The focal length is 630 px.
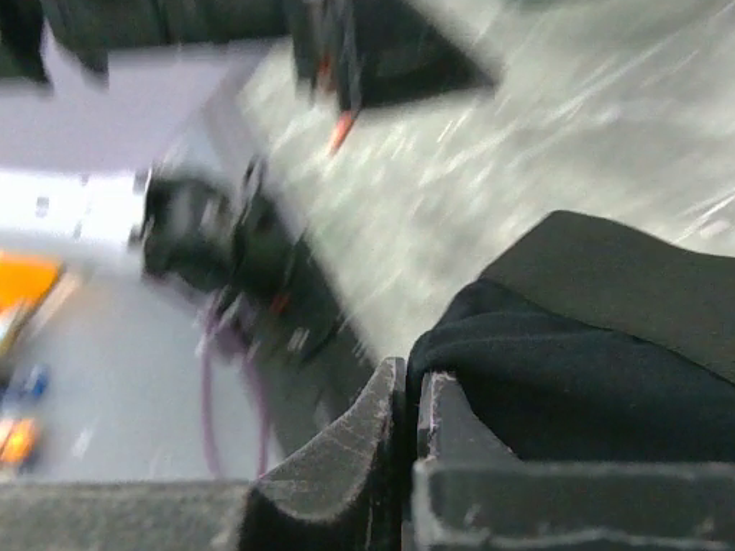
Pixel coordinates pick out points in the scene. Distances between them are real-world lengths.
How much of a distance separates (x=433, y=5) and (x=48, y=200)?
37.2 centimetres

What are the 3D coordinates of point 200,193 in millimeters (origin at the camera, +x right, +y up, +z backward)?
(-130, 65, -518)

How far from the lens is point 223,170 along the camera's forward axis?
730 millimetres

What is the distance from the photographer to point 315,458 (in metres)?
0.09

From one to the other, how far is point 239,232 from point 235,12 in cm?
27.5

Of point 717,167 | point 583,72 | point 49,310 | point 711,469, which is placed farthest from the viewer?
point 49,310

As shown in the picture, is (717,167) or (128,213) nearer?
(717,167)

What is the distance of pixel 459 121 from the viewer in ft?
1.75

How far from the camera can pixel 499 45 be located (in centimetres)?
52.9

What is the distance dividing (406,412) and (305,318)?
464 millimetres

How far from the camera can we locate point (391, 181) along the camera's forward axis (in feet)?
1.84

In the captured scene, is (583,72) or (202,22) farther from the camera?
(583,72)

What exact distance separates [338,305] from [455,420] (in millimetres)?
461

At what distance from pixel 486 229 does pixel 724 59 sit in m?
0.20

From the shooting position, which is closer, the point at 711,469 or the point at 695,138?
the point at 711,469

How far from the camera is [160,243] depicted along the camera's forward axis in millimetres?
492

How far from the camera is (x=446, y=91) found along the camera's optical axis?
0.31m

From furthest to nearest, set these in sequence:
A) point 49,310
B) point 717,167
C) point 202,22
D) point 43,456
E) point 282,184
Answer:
point 49,310 → point 43,456 → point 282,184 → point 717,167 → point 202,22

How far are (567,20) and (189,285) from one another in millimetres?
373

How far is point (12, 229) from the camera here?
471 mm

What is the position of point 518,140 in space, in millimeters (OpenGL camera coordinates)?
(120, 107, -487)

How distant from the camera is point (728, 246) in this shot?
36.3 cm

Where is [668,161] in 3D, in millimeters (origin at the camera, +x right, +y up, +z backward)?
(204, 77, -403)
